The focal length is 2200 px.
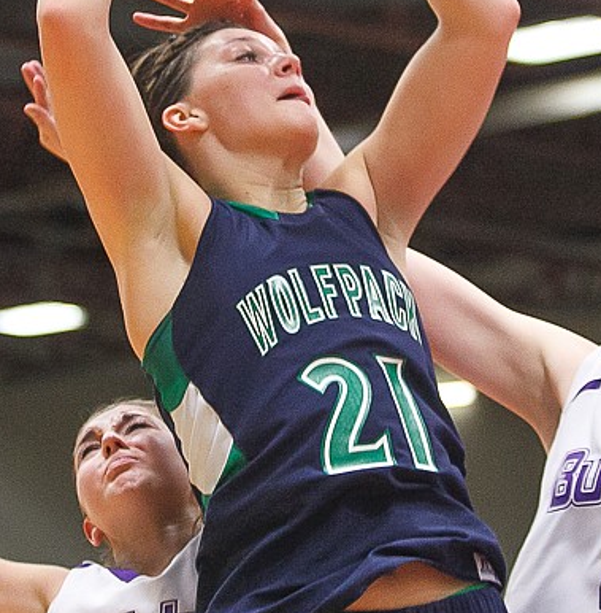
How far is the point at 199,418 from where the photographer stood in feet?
10.9

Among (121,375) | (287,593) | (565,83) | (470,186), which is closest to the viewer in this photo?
(287,593)

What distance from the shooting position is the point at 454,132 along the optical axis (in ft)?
12.1

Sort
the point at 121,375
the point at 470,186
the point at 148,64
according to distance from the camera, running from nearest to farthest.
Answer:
1. the point at 148,64
2. the point at 470,186
3. the point at 121,375

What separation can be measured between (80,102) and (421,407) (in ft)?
2.27

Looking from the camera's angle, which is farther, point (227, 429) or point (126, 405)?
point (126, 405)

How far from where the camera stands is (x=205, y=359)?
10.9 ft

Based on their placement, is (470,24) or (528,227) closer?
(470,24)

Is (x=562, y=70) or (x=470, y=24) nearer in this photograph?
(x=470, y=24)

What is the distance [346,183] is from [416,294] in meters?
0.42

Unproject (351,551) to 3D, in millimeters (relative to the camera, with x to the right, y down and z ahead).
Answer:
(73, 351, 3156)

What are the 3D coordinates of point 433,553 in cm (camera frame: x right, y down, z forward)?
(19, 36, 319)

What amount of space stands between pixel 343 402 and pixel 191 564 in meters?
0.77

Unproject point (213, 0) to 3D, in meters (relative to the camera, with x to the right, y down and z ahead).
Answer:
(-0.16, -0.55, 3.99)

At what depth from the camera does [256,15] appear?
157 inches

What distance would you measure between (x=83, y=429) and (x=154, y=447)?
8.7 inches

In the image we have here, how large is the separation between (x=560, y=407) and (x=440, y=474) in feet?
2.85

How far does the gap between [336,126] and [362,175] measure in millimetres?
11913

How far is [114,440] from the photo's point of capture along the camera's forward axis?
13.6 feet

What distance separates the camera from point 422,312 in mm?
4046

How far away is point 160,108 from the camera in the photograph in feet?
12.2

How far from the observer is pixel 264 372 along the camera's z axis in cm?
330

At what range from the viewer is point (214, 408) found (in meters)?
3.31
